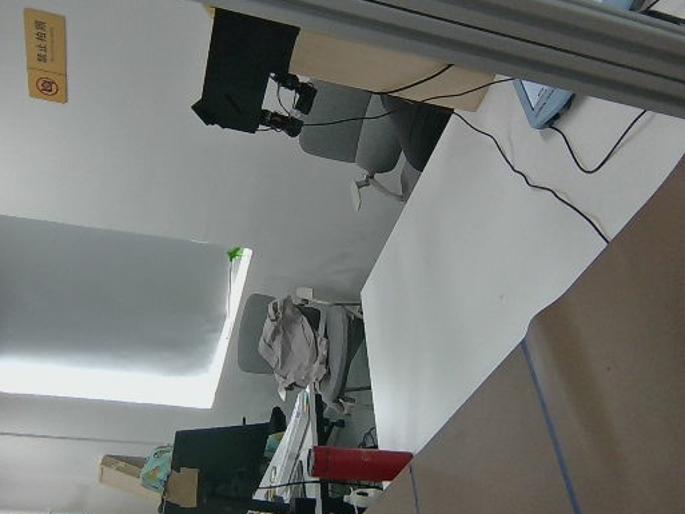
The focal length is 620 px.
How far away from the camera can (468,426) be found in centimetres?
92.6

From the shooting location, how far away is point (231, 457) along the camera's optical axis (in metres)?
2.13

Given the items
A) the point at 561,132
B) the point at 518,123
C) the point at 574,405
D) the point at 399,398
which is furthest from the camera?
the point at 399,398

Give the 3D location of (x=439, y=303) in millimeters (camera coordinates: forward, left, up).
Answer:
(1316, -207, -99)

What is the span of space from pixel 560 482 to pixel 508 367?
0.17m

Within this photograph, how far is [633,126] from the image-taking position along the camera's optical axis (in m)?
0.83

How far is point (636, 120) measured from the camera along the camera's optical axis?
82.2 centimetres

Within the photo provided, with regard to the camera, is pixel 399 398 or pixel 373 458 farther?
pixel 399 398

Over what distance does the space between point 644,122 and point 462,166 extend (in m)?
0.51

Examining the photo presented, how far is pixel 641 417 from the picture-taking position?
23.92 inches

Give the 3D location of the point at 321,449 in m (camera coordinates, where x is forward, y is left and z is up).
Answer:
(1.296, 0.045, -0.405)

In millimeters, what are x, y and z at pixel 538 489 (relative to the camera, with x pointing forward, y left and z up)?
(745, -236, -279)

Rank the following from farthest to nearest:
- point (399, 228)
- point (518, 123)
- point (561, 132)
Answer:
point (399, 228) > point (518, 123) > point (561, 132)

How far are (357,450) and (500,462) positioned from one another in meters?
0.53

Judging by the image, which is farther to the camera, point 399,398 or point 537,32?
point 399,398

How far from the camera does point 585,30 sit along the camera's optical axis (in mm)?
456

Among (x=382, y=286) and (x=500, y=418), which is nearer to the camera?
(x=500, y=418)

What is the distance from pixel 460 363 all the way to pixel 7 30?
225.1 centimetres

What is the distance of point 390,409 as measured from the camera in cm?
149.3

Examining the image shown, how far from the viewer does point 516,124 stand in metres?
1.12

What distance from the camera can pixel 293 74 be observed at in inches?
47.02

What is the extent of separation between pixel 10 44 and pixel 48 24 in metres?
0.20

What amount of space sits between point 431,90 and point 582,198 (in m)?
0.43
